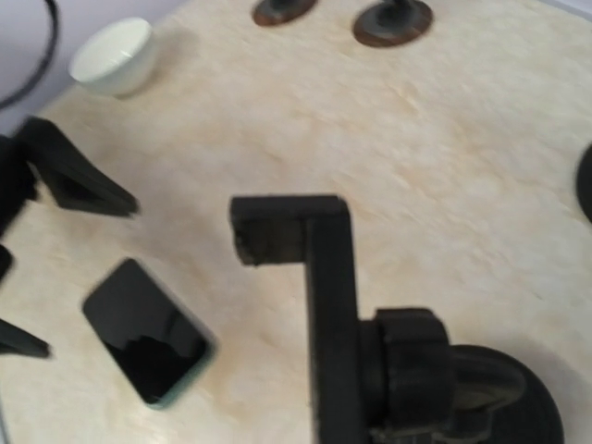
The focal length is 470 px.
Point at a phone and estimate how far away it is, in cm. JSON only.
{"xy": [161, 351], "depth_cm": 36.5}
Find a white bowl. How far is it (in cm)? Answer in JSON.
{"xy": [95, 68], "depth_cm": 59.4}
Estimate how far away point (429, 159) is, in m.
0.40
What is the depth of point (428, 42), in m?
0.48
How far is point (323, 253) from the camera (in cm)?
8.9
